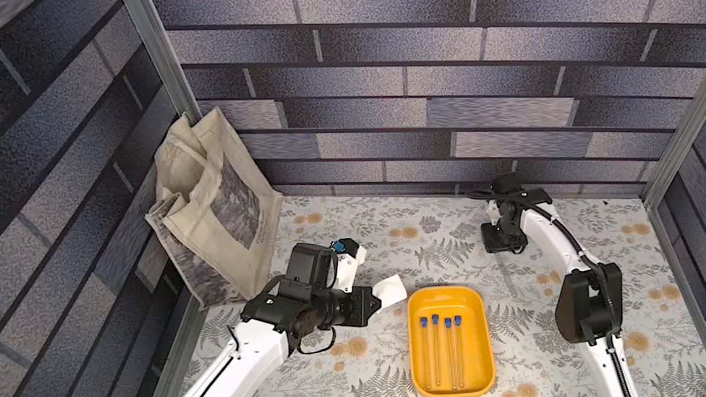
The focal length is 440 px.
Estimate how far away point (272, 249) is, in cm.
112.0
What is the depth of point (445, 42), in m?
0.95
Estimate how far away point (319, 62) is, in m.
0.97
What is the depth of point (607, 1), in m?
0.88
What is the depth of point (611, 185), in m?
1.26
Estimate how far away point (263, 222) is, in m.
1.09
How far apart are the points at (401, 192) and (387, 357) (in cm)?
51.0
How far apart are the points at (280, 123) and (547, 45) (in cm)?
64.9
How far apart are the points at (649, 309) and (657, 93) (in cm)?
50.5
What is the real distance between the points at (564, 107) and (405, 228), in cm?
49.4
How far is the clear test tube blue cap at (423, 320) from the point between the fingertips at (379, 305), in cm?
19.5
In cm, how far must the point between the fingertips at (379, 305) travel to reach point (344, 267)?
11.8
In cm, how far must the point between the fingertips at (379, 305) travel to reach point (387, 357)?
17.1
